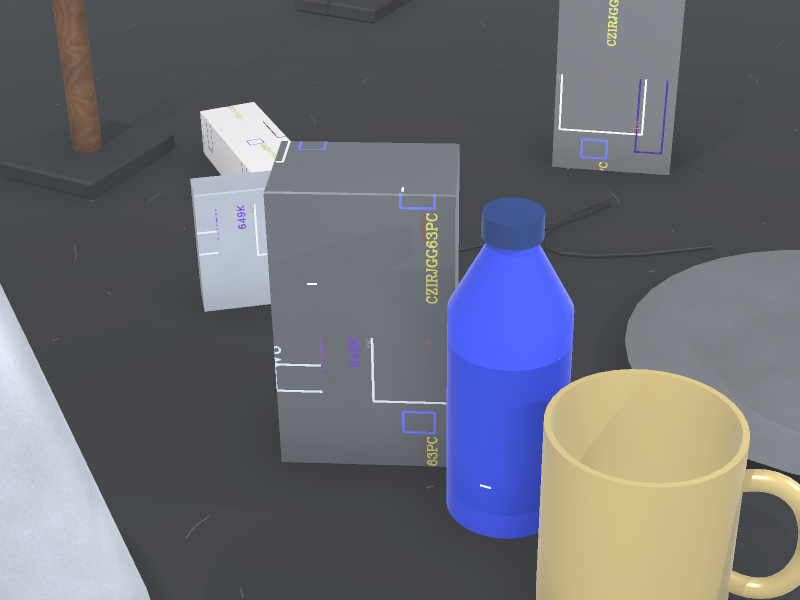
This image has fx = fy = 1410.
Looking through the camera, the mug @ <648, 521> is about 60.5 centimetres away.
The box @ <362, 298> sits 73.0 centimetres from the camera.
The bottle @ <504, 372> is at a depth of 67.7 centimetres.
